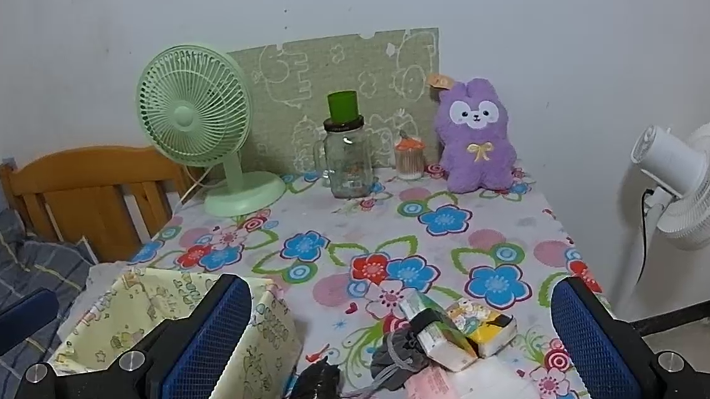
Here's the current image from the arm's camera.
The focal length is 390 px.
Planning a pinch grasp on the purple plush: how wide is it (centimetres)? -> 12.1 centimetres
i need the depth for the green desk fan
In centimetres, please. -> 53.9 centimetres
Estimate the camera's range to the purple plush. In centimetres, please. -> 68.0 centimetres
